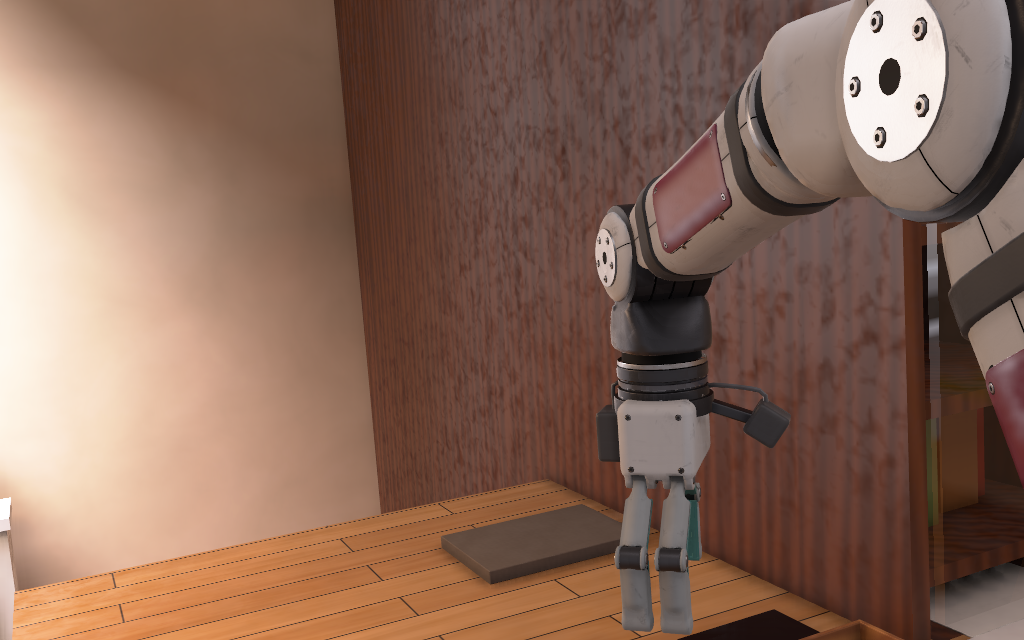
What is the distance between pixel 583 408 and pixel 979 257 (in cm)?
157.1

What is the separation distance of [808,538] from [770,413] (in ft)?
2.501

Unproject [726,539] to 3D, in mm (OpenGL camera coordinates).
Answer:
(331, -339, -1517)

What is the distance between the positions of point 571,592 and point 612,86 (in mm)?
825

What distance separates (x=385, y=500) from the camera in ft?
10.205

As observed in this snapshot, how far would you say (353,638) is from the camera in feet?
4.430

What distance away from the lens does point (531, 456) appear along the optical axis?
6.919 feet

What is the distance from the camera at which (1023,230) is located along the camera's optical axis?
298 millimetres

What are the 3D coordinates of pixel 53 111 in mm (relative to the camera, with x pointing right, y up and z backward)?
(-1302, 592, -2791)

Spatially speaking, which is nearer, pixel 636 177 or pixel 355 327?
pixel 636 177

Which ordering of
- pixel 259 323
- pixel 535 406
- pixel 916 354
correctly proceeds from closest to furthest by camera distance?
pixel 916 354, pixel 535 406, pixel 259 323

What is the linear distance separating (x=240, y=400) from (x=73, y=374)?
488 mm

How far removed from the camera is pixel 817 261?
1.270 m

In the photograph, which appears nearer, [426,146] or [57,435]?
[426,146]

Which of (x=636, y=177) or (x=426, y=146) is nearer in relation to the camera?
(x=636, y=177)

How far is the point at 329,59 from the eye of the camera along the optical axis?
3124 mm

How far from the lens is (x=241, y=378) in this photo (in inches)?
121.22

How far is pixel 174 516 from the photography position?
9.913 ft

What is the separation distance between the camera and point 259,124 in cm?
304.4

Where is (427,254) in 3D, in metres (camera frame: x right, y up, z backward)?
(-0.217, 0.168, -2.524)

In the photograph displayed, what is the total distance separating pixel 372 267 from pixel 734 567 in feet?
5.640

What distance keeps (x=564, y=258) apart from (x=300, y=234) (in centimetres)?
147.9

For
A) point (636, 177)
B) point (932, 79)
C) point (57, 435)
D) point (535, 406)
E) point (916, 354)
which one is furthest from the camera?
point (57, 435)
